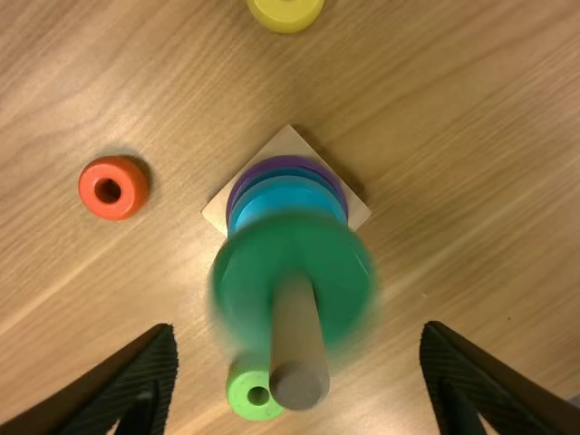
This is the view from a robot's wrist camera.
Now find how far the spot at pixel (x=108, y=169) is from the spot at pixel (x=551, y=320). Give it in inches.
That's roughly 14.1 inches.
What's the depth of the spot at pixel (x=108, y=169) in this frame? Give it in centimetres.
Maybe 22.9 centimetres.
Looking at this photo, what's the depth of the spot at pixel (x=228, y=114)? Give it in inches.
Close to 9.5 inches.
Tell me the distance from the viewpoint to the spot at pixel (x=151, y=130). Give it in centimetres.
24.3 centimetres from the camera.
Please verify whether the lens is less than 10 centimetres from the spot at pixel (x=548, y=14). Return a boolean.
false
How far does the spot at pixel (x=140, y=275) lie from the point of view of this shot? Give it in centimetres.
26.9 centimetres or so.
